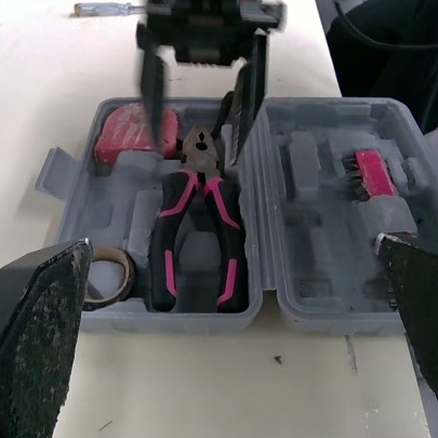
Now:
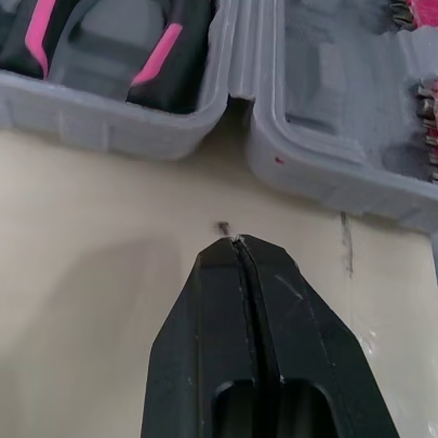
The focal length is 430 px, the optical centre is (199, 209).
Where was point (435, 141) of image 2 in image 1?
[389, 278]
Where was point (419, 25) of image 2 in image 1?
[370, 196]
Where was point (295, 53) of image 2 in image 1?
[297, 239]
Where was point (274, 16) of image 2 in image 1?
[278, 233]
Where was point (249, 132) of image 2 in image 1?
[279, 306]
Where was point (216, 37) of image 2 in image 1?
[249, 254]
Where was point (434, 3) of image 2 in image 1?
[378, 174]
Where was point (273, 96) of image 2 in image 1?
[286, 285]
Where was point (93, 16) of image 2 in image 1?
[183, 254]
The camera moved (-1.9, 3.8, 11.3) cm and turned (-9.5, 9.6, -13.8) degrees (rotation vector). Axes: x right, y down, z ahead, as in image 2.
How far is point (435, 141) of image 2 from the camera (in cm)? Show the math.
Same point in image 1: (389, 278)
Lens distortion: small
Corrected for the turn = (389, 278) rotated by (9.5, -9.6, 13.8) degrees = (294, 237)
Disparity in x = 294 - 435 = -141 px
Pixels from centre = 294 - 199 = 95 px
Depth = (focal length × move right - pixels from centre × move ahead) / disparity = (430 × (-1.9) - 95 × 11.3) / (-141) = (-817 - 1073.5) / (-141) = -1890.5 / (-141) = 13.4 cm
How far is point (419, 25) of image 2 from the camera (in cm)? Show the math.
Same point in image 1: (370, 196)
Lens distortion: small
Corrected for the turn = (370, 196) rotated by (9.5, -9.6, 13.8) degrees = (300, 158)
Disparity in y = 158 - 25 = 133 px
Pixels from centre = 158 - 209 = -51 px
Depth = (focal length × move down - pixels from centre × move ahead) / disparity = (430 × 3.8 - (-51) × 11.3) / 133 = (1634 - (-576.3)) / 133 = 2210.3 / 133 = 16.6 cm
